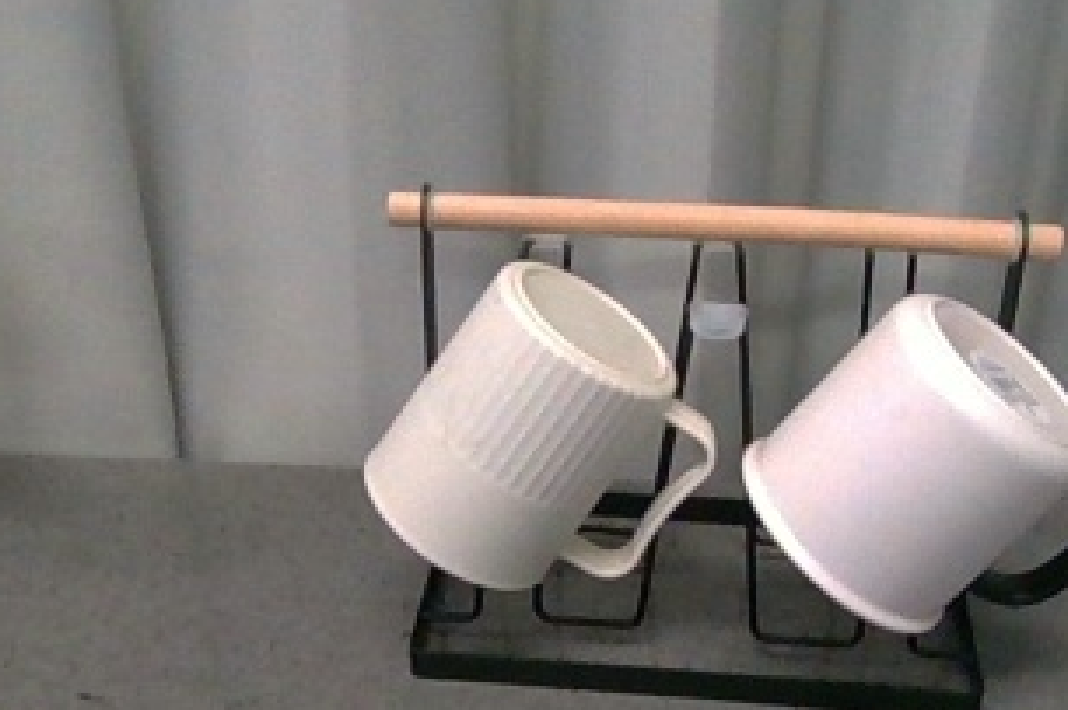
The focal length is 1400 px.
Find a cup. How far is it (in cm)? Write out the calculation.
Pixel: (548, 393)
Edge pixels: (456, 576), (638, 324)
Apparent size = sqrt((638 - 456)^2 + (576 - 324)^2) = 311 px
True size ≈ 11.3 cm
Depth = focal length * true size / apparent size = 1400 * 11.3 / 311 = 50.9 cm
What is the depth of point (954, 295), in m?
0.547
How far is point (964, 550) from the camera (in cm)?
47.3
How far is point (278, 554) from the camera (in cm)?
63.6
